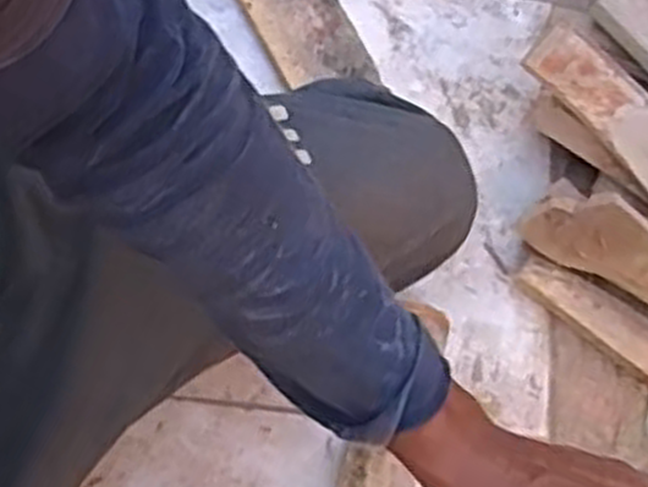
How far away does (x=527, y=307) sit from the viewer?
842 millimetres

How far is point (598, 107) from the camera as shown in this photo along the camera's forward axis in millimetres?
807

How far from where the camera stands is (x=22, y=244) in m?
0.51

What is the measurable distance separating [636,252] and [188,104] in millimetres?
538

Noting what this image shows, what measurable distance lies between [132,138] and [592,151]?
1.832 ft

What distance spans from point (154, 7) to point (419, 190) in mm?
321

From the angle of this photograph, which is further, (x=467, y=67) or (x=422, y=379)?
(x=467, y=67)

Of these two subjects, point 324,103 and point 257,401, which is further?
point 257,401

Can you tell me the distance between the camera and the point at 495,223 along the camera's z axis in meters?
0.86

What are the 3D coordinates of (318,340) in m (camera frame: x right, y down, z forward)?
(-0.003, 0.040, 0.414)

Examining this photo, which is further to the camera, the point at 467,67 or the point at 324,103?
the point at 467,67

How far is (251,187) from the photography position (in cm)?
39.6

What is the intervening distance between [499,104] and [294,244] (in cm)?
53.2

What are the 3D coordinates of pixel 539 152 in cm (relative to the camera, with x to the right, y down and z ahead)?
(19.5, -8.5, 87.4)

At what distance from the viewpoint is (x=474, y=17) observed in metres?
0.90

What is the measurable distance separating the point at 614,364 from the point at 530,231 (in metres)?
0.14

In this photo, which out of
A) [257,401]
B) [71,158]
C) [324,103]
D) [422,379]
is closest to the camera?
[71,158]

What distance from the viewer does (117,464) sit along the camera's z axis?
78.3 cm

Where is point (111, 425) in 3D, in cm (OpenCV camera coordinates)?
(-12.2, 10.3, 55.2)

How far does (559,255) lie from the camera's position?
820 mm

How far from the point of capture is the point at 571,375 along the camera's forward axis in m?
0.87

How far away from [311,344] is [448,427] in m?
0.07

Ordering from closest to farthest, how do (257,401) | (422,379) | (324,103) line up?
(422,379) → (324,103) → (257,401)
